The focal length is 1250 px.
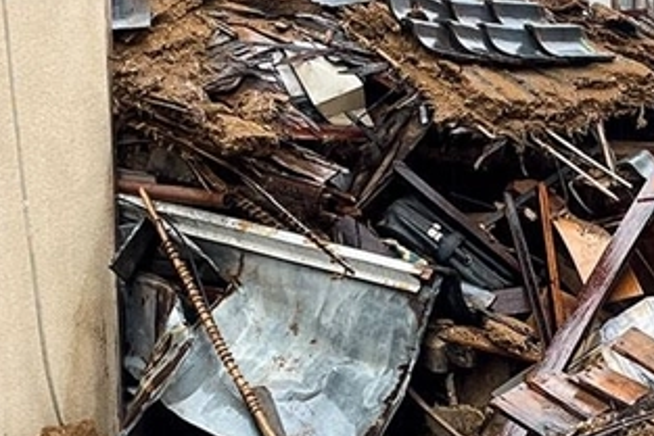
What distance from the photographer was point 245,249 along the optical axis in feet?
22.1

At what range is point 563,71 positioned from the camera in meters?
8.72

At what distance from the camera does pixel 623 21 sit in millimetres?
10155

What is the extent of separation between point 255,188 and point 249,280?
50cm

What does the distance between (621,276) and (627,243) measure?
203 mm

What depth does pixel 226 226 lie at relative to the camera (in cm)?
677

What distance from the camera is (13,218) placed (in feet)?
21.4

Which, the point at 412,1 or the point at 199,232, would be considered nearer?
the point at 199,232

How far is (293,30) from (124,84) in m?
1.22

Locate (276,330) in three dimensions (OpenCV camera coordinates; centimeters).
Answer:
(-26, 59, 658)

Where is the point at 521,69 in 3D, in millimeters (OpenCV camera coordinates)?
(1308, -998, 8436)

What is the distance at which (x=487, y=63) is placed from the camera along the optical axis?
818 cm

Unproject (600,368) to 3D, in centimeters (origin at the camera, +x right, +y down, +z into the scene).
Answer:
(132, 72, 591)

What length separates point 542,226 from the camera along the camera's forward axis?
7296mm

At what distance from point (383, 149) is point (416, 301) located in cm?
135

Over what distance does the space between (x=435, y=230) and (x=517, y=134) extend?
921 mm

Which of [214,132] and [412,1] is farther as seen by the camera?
[412,1]

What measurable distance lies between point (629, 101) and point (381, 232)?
8.34ft

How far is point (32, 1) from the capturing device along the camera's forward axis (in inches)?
268

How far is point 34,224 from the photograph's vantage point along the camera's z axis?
666 cm

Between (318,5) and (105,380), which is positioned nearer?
(105,380)
